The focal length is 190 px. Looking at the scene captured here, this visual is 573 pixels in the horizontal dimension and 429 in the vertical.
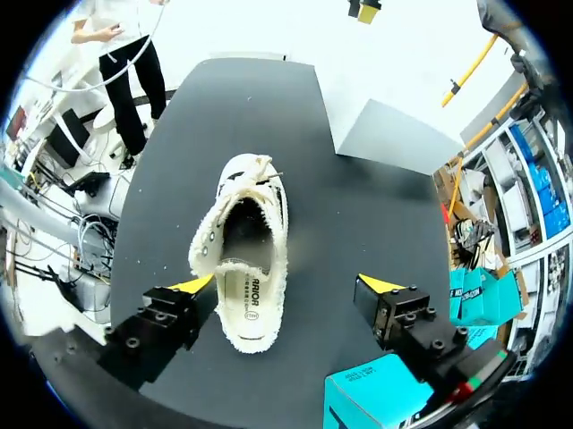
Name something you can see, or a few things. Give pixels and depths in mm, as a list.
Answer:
- insole (244,291): 212 mm

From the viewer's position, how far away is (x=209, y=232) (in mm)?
168

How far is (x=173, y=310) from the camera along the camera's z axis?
63mm

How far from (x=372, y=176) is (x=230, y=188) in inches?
10.80

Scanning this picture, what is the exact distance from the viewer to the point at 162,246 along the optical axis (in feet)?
0.758

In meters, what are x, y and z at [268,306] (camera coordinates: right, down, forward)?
(-0.024, 0.110, 0.203)

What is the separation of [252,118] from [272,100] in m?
0.080

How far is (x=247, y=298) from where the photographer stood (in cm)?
21.1

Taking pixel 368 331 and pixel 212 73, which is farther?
pixel 212 73

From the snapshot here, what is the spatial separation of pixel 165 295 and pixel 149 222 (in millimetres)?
236

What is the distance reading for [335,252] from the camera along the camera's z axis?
0.276 meters

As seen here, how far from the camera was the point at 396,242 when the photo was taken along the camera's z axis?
30.1 cm

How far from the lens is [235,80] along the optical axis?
0.385m

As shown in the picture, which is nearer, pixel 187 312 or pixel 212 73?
pixel 187 312

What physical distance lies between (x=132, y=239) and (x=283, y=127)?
34.0 cm

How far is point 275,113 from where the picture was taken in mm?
355

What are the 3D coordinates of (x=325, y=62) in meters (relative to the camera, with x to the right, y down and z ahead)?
(0.096, -0.394, 0.366)
